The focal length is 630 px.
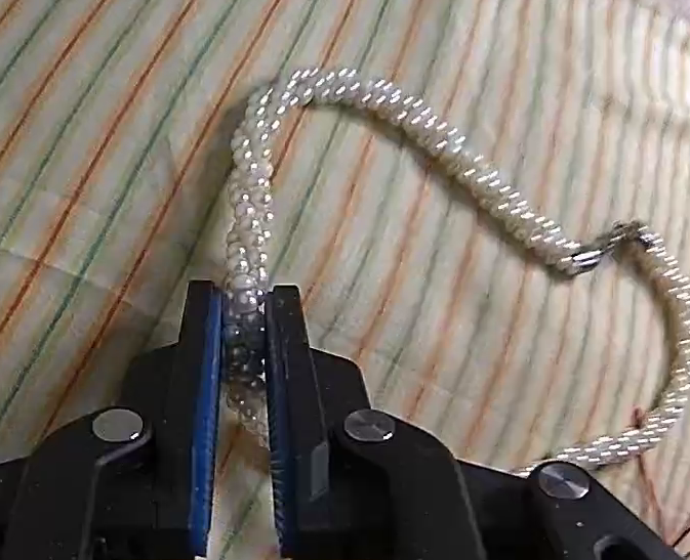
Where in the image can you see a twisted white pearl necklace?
[452, 141]

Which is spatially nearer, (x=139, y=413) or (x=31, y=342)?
(x=139, y=413)

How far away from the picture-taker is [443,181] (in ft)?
0.53

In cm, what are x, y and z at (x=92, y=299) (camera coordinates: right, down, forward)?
(-5.2, 0.5, 12.5)

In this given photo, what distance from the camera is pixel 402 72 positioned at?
16.2 cm

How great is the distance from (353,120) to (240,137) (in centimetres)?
3.1

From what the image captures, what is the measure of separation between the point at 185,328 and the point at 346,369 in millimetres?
28

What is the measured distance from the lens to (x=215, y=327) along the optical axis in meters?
0.11

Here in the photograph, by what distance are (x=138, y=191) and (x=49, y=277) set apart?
2.7 centimetres

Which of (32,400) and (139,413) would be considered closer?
(139,413)

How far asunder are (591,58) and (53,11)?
0.17m

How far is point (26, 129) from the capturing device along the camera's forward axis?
12.3 cm

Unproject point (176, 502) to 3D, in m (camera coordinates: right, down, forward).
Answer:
(-0.020, 0.029, 0.076)

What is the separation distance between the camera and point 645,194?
191 millimetres

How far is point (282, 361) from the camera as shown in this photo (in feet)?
0.33

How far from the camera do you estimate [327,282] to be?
145mm

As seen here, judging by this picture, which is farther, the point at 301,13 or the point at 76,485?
the point at 301,13

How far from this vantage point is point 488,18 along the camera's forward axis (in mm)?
178
